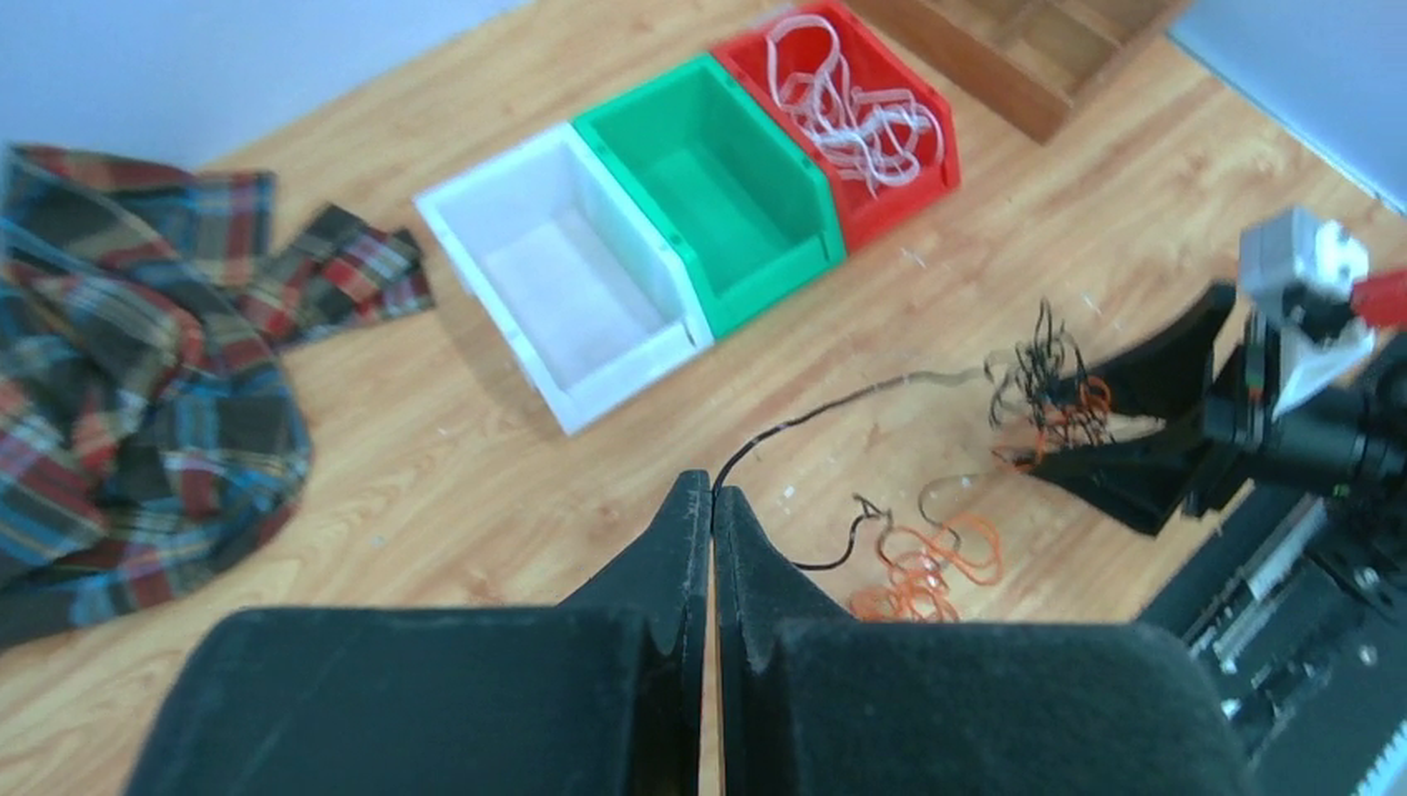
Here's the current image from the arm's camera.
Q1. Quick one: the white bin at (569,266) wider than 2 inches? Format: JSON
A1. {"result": true}

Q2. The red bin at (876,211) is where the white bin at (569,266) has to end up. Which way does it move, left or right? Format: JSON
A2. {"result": "right"}

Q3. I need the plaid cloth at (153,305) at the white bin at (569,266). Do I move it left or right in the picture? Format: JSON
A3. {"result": "right"}

